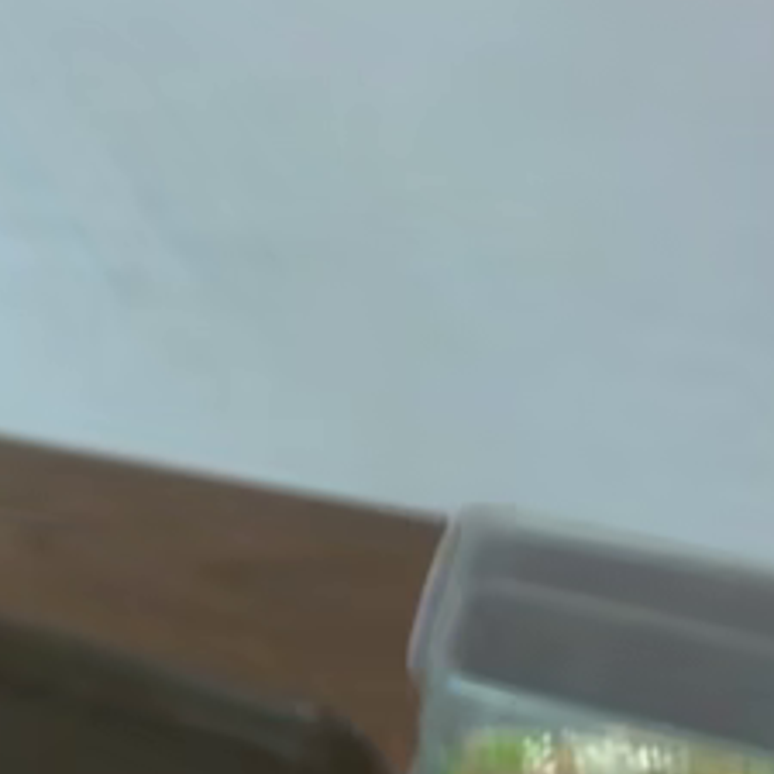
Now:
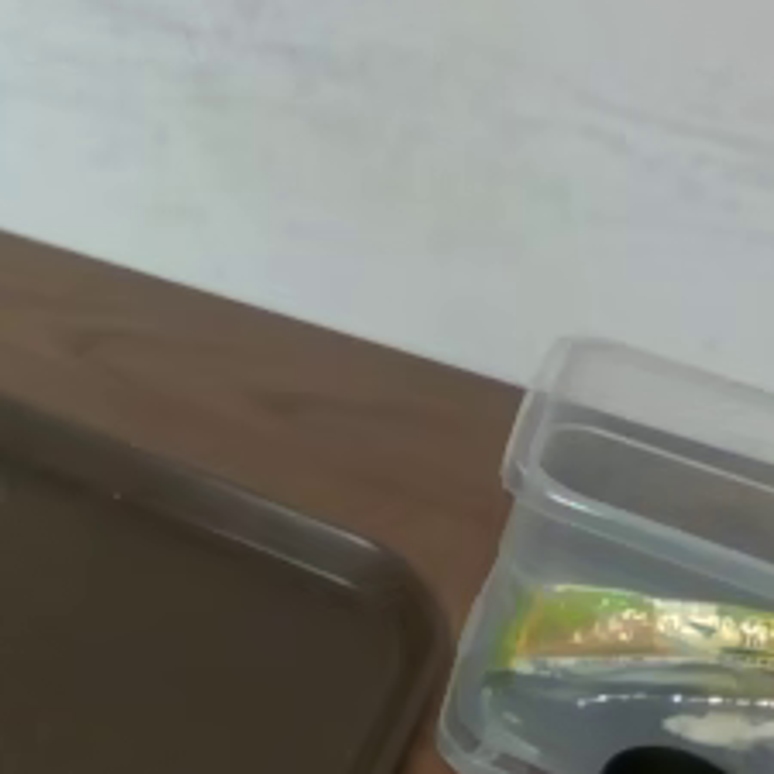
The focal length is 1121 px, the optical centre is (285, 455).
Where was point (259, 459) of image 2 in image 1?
[212, 632]
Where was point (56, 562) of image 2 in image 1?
[32, 767]
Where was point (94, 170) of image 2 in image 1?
[34, 366]
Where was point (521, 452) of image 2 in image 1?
[427, 635]
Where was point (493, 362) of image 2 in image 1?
[419, 497]
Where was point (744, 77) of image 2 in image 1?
[607, 228]
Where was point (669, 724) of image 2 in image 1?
out of view
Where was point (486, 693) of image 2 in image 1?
out of view
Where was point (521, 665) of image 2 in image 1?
out of view
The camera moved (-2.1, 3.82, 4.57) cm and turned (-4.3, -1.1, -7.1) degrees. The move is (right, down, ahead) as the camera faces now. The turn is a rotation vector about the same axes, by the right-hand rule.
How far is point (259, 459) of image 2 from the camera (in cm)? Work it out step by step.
In image 1: (212, 632)
Lens distortion: small
Corrected for the turn = (212, 632) rotated by (4.3, 1.1, 7.1) degrees = (218, 538)
Disparity in y = 538 - 459 = 79 px
Pixels from centre = 538 - 455 = 83 px
Depth = (focal length * move down - pixels from centre * move ahead) / disparity = (1121 * 3.82 - 83 * 4.57) / 79 = (4282.22 - 379.31) / 79 = 3902.91 / 79 = 49.4 cm
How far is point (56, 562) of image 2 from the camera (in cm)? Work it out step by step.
In image 1: (32, 767)
Lens distortion: small
Corrected for the turn = (32, 767) rotated by (4.3, 1.1, 7.1) degrees = (28, 646)
Disparity in y = 646 - 562 = 84 px
Pixels from centre = 646 - 455 = 191 px
Depth = (focal length * move down - pixels from centre * move ahead) / disparity = (1121 * 3.82 - 191 * 4.57) / 84 = (4282.22 - 872.87) / 84 = 3409.35 / 84 = 40.6 cm
